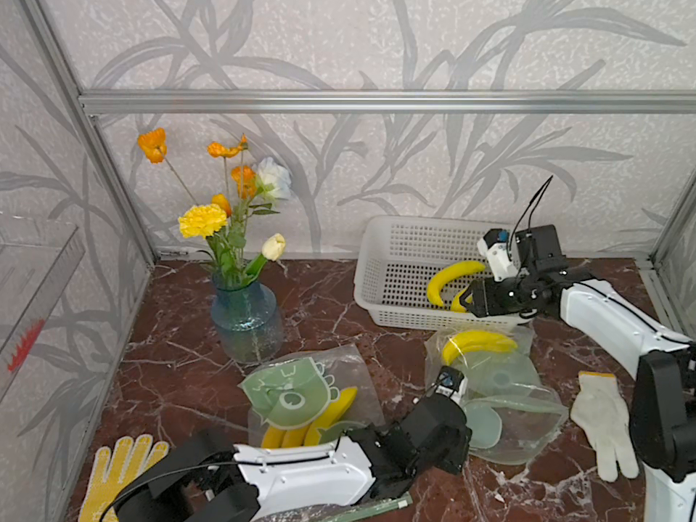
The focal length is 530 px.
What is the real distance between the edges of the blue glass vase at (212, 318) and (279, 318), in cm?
12.1
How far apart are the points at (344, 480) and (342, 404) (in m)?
0.383
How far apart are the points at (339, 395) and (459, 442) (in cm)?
26.7
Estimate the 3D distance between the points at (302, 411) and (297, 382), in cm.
6.6
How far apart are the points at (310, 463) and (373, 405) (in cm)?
43.7
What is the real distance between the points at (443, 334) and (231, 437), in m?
0.433
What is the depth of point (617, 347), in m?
0.634
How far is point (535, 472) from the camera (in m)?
0.917
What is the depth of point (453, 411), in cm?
68.2
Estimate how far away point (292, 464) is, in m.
0.530
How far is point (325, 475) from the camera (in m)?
0.555
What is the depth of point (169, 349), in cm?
107.6
